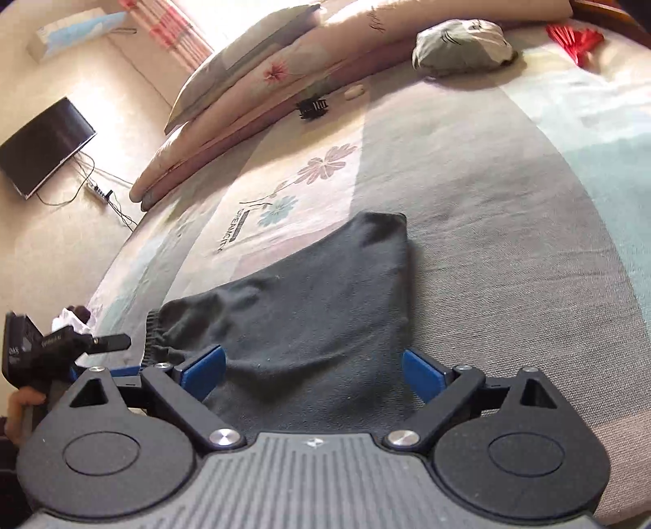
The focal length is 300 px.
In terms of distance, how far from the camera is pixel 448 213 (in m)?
0.249

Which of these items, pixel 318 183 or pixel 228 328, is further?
pixel 318 183

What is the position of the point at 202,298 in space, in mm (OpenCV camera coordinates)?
(-128, 21, 327)

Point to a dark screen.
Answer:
(43, 147)

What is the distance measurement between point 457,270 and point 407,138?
244 mm

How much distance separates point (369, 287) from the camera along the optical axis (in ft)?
0.714

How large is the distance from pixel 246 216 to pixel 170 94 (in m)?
2.606

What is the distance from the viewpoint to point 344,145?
46.6 cm

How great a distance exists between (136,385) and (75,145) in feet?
7.198

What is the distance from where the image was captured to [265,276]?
29.8 centimetres

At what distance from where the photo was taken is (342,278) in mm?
239

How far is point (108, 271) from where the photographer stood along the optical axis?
1087 mm

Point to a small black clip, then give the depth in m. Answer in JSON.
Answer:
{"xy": [311, 108], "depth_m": 0.660}

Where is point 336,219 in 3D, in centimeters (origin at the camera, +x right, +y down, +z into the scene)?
(2.3, -6.9, 34.2)

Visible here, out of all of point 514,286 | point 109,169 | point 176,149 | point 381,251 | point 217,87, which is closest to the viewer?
point 514,286

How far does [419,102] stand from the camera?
1.378 ft

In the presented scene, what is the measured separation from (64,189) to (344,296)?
6.857 feet

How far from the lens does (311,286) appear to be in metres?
0.257

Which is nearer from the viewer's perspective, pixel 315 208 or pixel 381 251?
pixel 381 251
